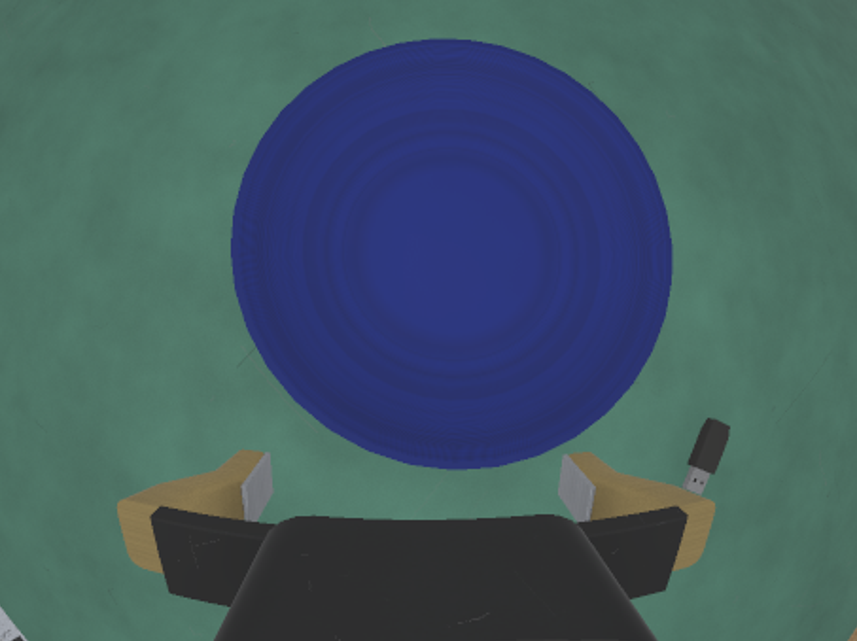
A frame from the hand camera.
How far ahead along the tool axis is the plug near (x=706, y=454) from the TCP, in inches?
2.0
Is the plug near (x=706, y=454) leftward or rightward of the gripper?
right
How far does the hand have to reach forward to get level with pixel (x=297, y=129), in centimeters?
6.0
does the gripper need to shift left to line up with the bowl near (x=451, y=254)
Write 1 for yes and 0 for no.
0
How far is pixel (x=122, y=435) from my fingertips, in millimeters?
155
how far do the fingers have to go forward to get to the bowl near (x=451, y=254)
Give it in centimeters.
7.7
